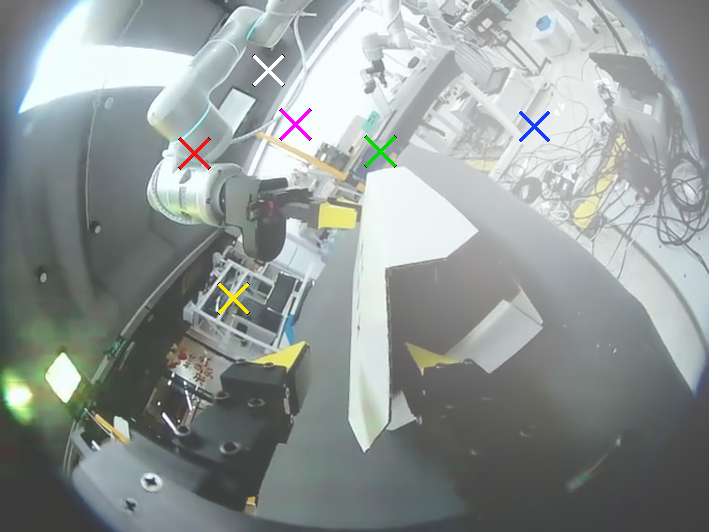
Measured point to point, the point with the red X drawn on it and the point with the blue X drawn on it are 1.78 metres apart.
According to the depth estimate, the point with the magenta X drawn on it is 4.11 metres from the camera.
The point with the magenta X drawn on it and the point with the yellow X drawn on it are 3.54 metres apart.
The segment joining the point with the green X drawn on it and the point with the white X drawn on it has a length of 2.83 metres.
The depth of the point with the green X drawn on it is 4.21 metres.
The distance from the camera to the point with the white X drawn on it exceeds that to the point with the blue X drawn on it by 2.10 metres.
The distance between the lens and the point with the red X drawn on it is 0.30 metres.
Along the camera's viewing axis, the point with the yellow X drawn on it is 3.11 metres out.
